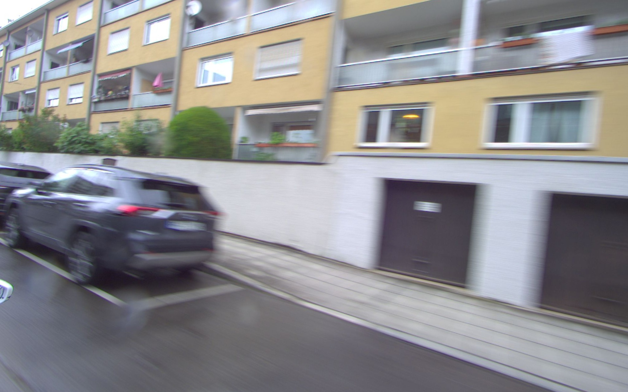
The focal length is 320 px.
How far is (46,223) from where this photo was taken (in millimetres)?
5057

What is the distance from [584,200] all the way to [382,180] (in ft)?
12.0

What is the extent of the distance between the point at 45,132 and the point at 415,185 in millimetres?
19405

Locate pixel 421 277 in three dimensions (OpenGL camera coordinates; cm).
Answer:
(231, -152, -702)

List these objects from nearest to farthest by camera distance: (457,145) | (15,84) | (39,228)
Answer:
(39,228), (457,145), (15,84)

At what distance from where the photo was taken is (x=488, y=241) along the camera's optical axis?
6.20 meters

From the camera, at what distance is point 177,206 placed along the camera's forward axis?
5058 mm

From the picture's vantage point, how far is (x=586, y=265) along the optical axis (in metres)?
5.61

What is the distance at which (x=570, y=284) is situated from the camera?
571 cm

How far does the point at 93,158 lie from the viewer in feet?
47.0

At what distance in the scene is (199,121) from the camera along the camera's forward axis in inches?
475

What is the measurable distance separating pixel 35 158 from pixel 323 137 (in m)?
16.9

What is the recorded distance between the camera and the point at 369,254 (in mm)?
7435

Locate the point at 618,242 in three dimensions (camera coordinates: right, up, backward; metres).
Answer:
(5.10, -0.61, -5.42)

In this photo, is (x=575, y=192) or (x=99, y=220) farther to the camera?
(x=575, y=192)

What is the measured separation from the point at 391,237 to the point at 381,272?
2.68ft

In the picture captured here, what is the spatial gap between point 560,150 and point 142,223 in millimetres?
9641

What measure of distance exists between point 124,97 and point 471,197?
20.2 metres

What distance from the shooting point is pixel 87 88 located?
868 inches

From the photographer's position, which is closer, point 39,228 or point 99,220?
point 99,220

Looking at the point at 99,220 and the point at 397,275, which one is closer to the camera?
the point at 99,220

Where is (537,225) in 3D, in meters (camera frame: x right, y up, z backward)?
(4.00, -0.37, -5.81)

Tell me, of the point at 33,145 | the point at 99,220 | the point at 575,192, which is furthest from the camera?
the point at 33,145
